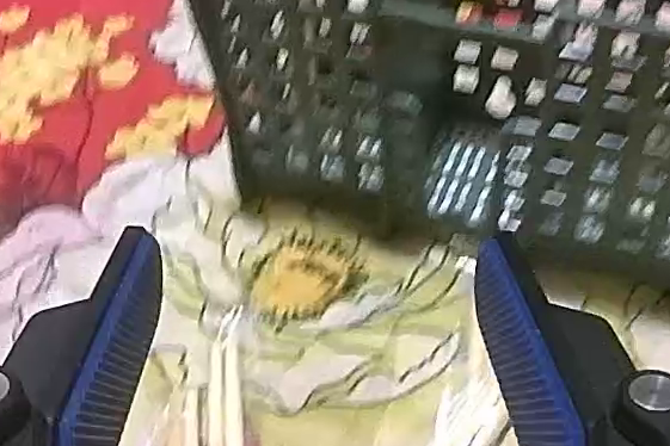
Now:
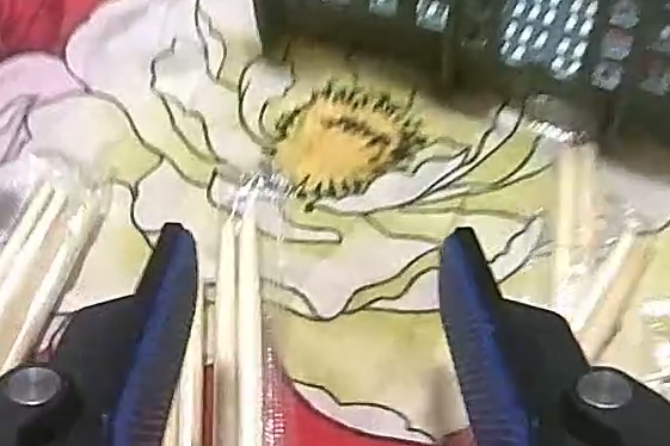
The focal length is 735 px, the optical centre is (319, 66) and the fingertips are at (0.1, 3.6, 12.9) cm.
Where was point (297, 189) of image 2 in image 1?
[268, 316]
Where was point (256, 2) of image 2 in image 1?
[234, 169]
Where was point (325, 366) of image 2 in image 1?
out of view
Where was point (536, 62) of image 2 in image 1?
[456, 212]
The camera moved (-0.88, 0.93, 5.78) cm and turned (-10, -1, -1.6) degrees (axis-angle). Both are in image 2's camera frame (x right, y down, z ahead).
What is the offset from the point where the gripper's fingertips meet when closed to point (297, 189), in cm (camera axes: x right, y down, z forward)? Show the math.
In image 1: (268, 316)
Lens distortion: too large to triangulate
Depth by eye ≈ 18.9 cm
Right of the camera = (x - centre x) × depth / focal length = (297 - 319) × 18.9 / 735 = -0.6 cm
Down from the camera = (y - centre y) × depth / focal length = (189 - 66) × 18.9 / 735 = 3.2 cm
Offset = (right, down, depth) - fingertips = (-0.6, 3.2, 18.9) - (0.1, 3.6, 12.9) = (-0.7, -0.4, 6.0) cm
Is that point where the fingertips would close? no
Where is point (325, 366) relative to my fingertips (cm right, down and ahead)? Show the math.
In image 1: out of view, so can't triangulate
Depth by eye ≈ 15.6 cm
Right of the camera ≈ 0.1 cm
Down from the camera ≈ 6.8 cm
Offset = (right, down, depth) - fingertips = (0.1, 6.8, 15.6) - (0.1, 3.6, 12.9) = (0.0, 3.2, 2.7) cm
Is that point where the fingertips would close? no
